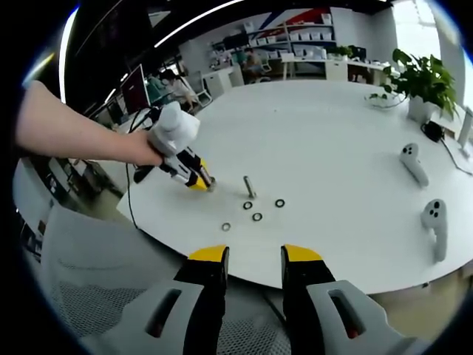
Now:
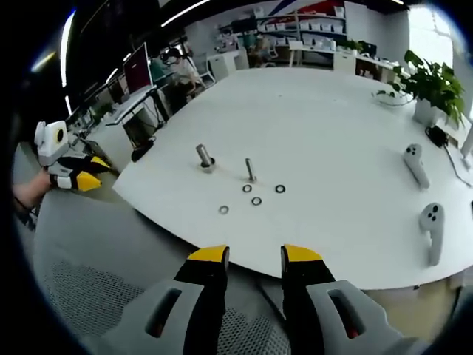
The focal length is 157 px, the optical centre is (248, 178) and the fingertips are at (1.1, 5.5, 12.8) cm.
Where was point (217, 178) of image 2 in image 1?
[218, 197]
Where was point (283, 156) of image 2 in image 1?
[281, 170]
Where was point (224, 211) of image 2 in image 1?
[226, 228]
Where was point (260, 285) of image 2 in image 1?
[268, 298]
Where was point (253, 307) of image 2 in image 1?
[260, 318]
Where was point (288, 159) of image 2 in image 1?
[286, 173]
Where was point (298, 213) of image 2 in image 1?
[299, 225]
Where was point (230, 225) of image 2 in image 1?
[233, 241]
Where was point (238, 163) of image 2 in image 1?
[237, 181]
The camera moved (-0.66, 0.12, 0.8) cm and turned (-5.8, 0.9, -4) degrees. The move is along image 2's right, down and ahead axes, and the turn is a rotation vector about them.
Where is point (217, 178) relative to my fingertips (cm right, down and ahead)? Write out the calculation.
Same point in image 1: (218, 197)
Lens distortion: small
Without the rotation = (218, 197) rotated by (5.8, -0.9, 4) degrees = (215, 179)
Disparity in x = 215 − 217 = -2 px, too small to triangulate
Depth by eye ≈ 33.6 cm
Right of the camera = (x − centre x) × depth ÷ focal length = (217 − 248) × 33.6 ÷ 157 = -6.6 cm
Down from the camera = (y − centre y) × depth ÷ focal length = (178 − 178) × 33.6 ÷ 157 = 0.0 cm
Offset = (right, down, depth) − fingertips = (-6.6, 0.0, 33.6) − (1.1, 5.5, 12.8) = (-7.7, -5.5, 20.8) cm
Between the fingers? no
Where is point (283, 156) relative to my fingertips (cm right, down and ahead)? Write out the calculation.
Same point in image 1: (281, 170)
Lens distortion: small
Without the rotation = (281, 170) rotated by (5.8, -0.9, 4) degrees = (280, 156)
Disparity in x = 280 − 283 = -3 px, too small to triangulate
Depth by eye ≈ 34.0 cm
Right of the camera ≈ 7.7 cm
Down from the camera ≈ -4.9 cm
Offset = (right, down, depth) − fingertips = (7.7, -4.9, 34.0) − (1.1, 5.5, 12.8) = (6.6, -10.4, 21.2) cm
Between the fingers? no
